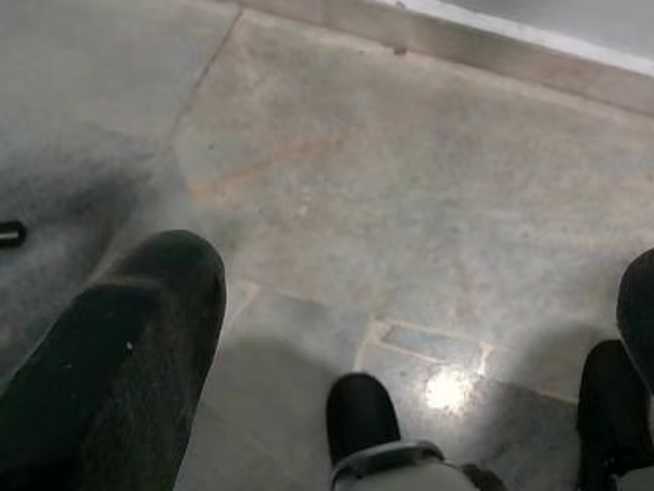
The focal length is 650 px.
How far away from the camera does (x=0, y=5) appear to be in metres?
0.721

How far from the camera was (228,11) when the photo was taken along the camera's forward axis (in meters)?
0.715

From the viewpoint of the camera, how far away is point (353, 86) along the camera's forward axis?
70.2 cm

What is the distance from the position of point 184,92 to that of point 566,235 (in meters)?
0.441

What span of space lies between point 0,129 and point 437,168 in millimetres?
467

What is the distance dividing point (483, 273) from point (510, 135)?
15.6cm

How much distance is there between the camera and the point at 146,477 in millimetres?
74

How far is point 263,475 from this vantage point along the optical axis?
649 mm

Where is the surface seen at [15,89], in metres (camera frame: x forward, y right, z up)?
(0.711, -0.333, 0.168)

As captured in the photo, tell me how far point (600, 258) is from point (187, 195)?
0.446 metres

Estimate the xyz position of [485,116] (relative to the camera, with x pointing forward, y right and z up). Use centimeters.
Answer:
(69.5, 17.5, 14.3)

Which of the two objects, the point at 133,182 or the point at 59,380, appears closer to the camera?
the point at 59,380

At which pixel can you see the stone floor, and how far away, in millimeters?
(471,184), 686 millimeters

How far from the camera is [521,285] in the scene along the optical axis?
67.1 centimetres

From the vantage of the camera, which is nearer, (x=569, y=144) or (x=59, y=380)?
(x=59, y=380)

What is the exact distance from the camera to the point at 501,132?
27.25 inches

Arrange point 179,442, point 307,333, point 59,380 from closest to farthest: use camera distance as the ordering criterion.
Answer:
point 59,380 < point 179,442 < point 307,333

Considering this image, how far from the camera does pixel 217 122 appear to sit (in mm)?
701
